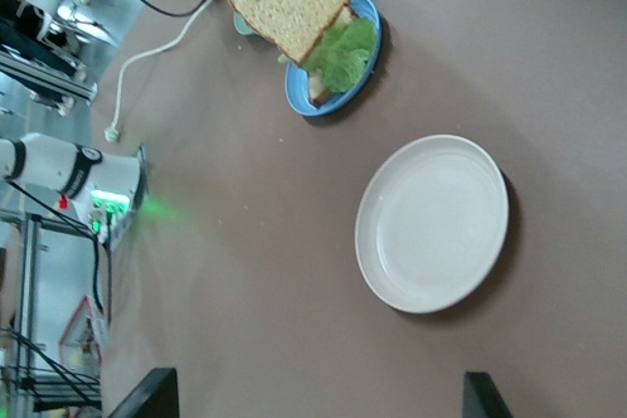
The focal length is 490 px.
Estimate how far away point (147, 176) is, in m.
1.145
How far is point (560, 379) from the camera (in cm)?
41.8
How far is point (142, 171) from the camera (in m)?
1.174
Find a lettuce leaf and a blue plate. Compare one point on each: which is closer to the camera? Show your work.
Lettuce leaf: pixel (341, 57), depth ≈ 68.7 cm
Blue plate: pixel (296, 82), depth ≈ 78.6 cm
Comparison: 68.7 < 78.6
Closer: lettuce leaf
